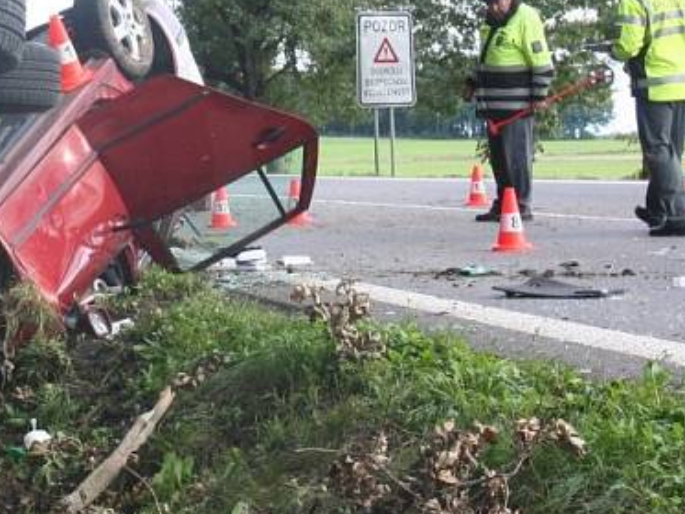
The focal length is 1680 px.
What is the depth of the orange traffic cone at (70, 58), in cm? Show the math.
Opposite edges: (55, 14), (76, 89)
True size ≈ 30.5 cm
Size in the image = sqrt((76 - 55)^2 + (89 - 14)^2) = 78 px
Depth = focal length * true size / size in the image = 1680 * 30.5 / 78 = 656.9 cm
